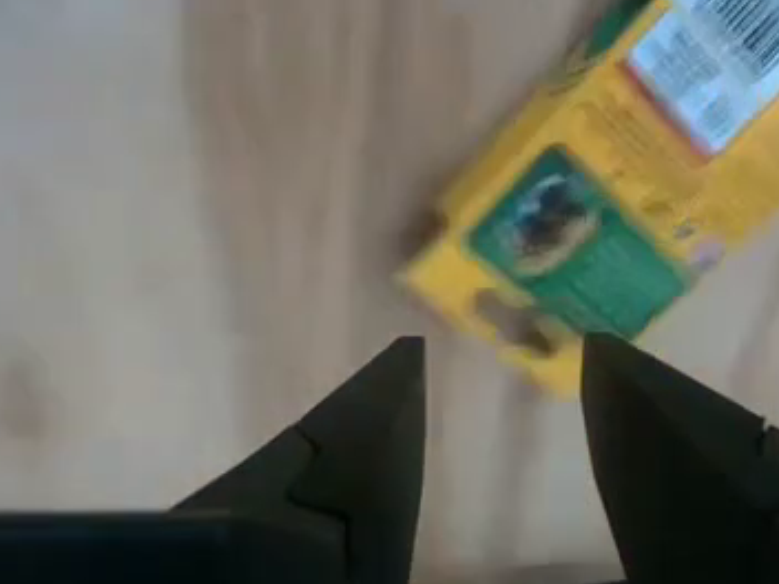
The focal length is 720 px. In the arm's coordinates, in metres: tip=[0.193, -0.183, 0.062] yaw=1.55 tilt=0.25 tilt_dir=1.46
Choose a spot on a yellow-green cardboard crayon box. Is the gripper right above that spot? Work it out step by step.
Yellow-green cardboard crayon box: at (691, 120)
Where the gripper would land: (411, 209)
Error right in the picture ~ 0.069 m
Error up in the picture ~ 0.021 m
Picture right, in the arm's axes = (cos(yaw), sin(yaw)) = (cos(1.55), sin(1.55)) = (0.021, 1.000)
Picture up, in the arm's axes = (-sin(yaw), cos(yaw)) = (-1.000, 0.021)
Move = error right * picture right + error up * picture up = 0.069 * (0.021, 1.000) + 0.021 * (-1.000, 0.021) = (-0.020, 0.069) m
Target = tip + move = (0.193, -0.183) + (-0.020, 0.069) = (0.173, -0.114) m
Length of the move = sqrt((-0.020)**2 + 0.069**2) = 0.072 m
Lined up (within 0.02 m)? 0.072 >= 0.02, so no
